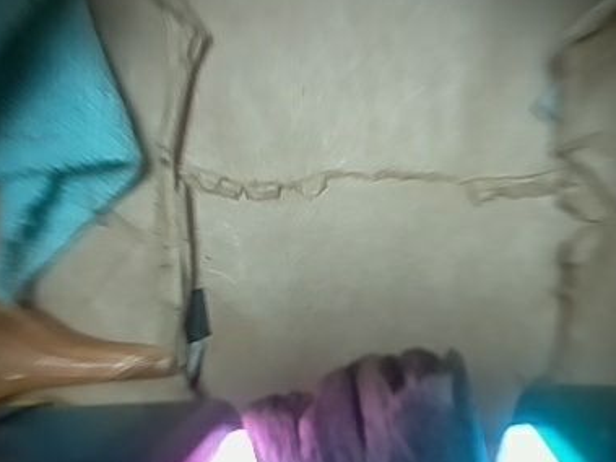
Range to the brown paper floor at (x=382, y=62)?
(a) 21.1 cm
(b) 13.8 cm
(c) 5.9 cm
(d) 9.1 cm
(b) 13.8 cm
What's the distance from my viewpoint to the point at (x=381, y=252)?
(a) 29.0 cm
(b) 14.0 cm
(b) 14.0 cm
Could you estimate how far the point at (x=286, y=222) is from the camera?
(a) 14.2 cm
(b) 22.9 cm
(a) 14.2 cm
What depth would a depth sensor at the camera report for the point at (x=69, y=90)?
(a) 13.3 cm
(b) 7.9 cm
(a) 13.3 cm
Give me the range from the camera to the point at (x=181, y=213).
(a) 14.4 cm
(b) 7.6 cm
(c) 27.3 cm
(a) 14.4 cm
